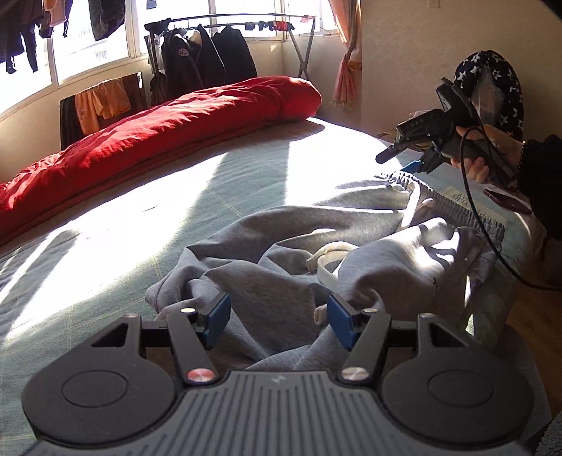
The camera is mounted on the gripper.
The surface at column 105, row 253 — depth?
About 38.5 centimetres.

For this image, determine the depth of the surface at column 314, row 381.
About 5.7 centimetres.

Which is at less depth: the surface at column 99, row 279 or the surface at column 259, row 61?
The surface at column 99, row 279.

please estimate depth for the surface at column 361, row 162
About 59.9 centimetres.

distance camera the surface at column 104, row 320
About 26.9 centimetres.

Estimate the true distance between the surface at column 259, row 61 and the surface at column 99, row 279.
About 269.5 centimetres.

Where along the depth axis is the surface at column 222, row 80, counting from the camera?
About 142.1 centimetres.

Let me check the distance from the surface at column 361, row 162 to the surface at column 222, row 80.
About 128.0 centimetres.

